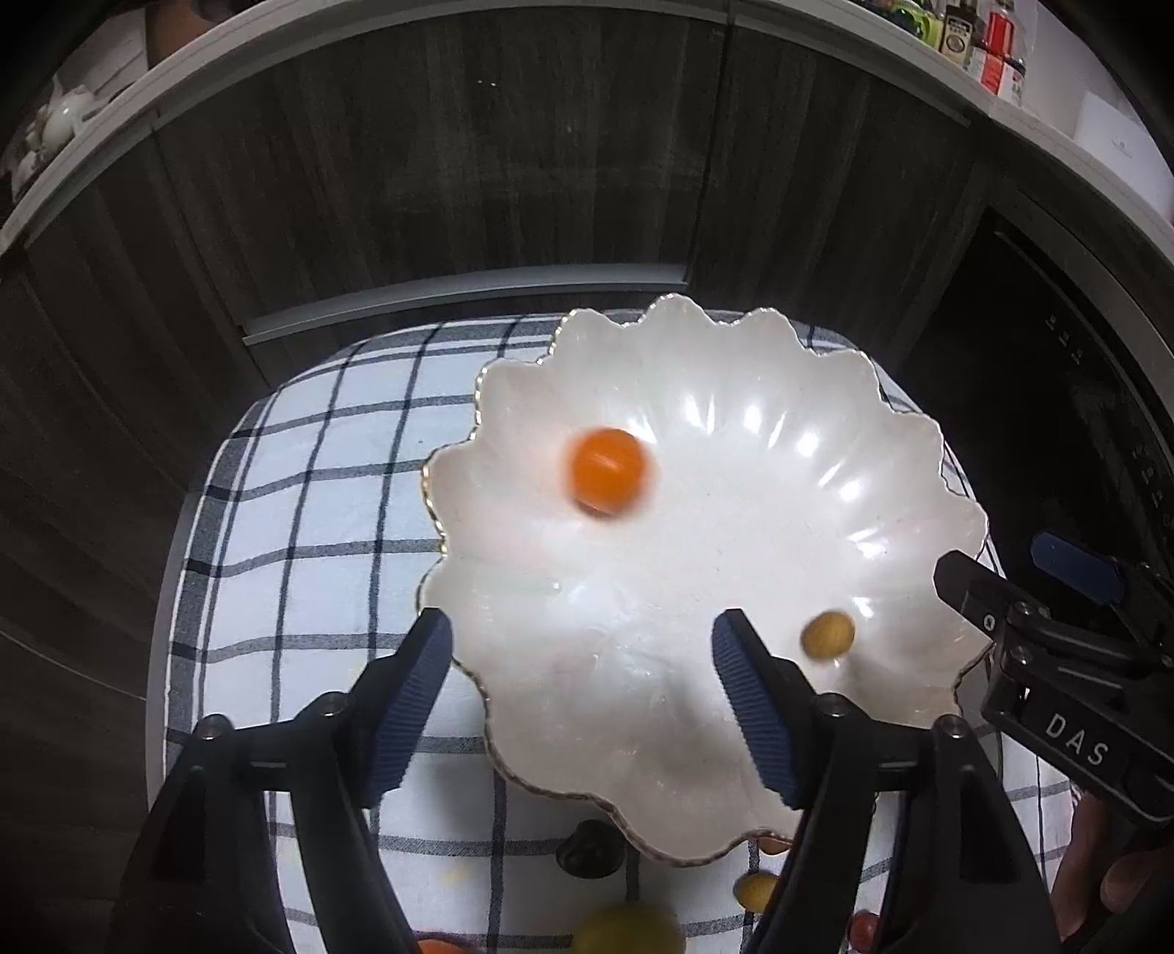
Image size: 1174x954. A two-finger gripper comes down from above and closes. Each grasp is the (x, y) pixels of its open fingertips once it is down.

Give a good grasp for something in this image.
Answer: [[808, 673], [845, 610]]

